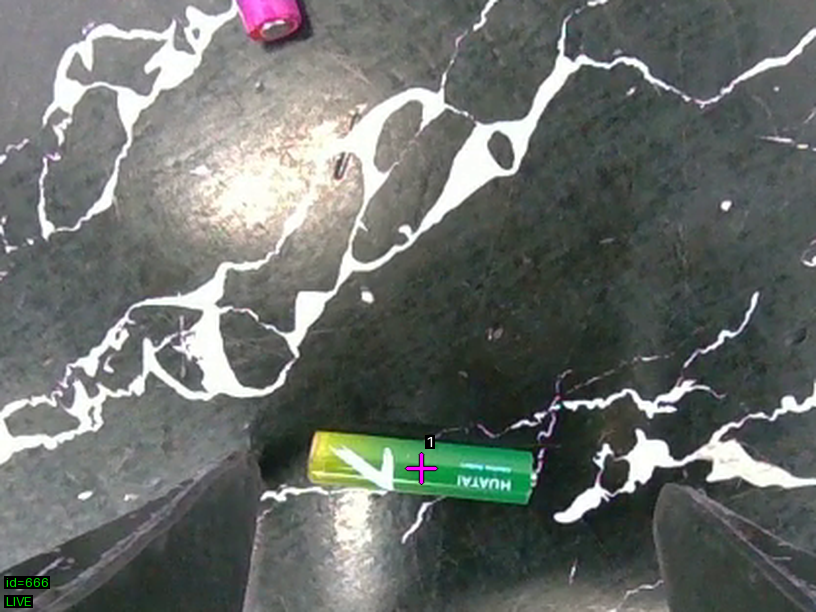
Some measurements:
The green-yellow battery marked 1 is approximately 10 mm in width.
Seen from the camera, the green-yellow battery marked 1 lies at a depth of 145 mm.
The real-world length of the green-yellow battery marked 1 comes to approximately 43 mm.
